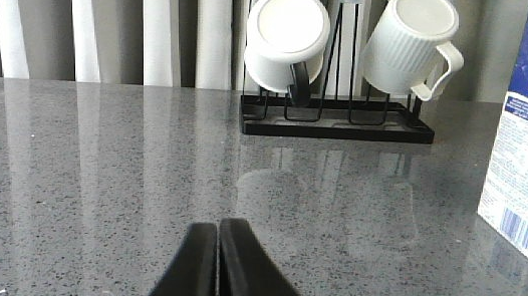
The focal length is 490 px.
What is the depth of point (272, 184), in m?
0.451
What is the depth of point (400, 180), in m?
0.472
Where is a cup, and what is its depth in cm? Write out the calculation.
Location: (416, 26)
Endpoints: (376, 25), (459, 69)
Size in the image = sqrt((459 - 376)^2 + (69 - 25)^2) = 94 px
Physical size ≈ 9.8 cm
Distance from the camera = focal length * physical size / size in the image = 490 * 9.8 / 94 = 51.1 cm
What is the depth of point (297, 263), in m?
0.335
